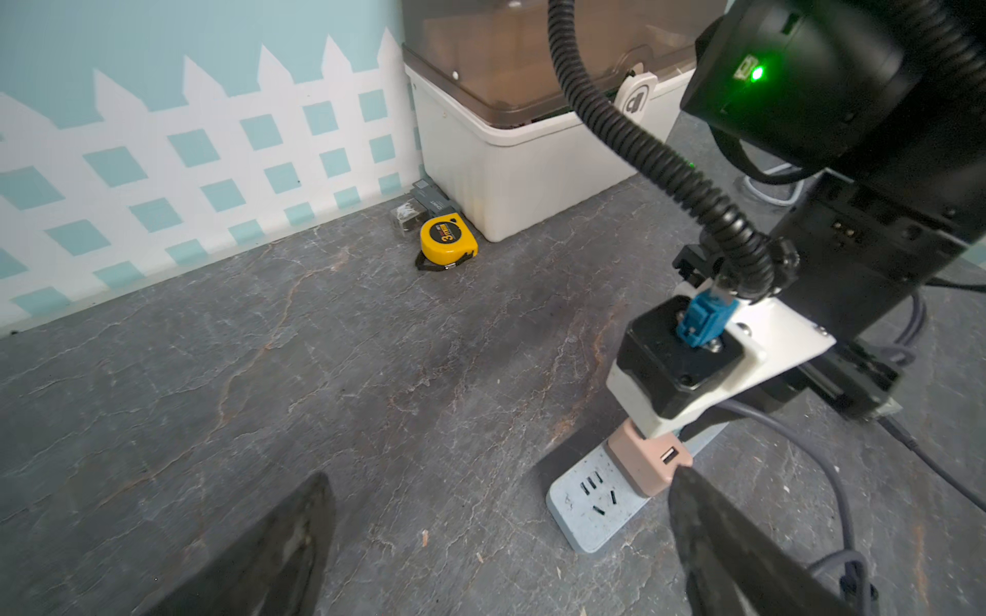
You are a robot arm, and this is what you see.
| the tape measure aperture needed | 5.7 centimeters. |
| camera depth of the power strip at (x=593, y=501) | 23.4 centimeters. |
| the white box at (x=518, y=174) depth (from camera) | 33.5 centimeters. |
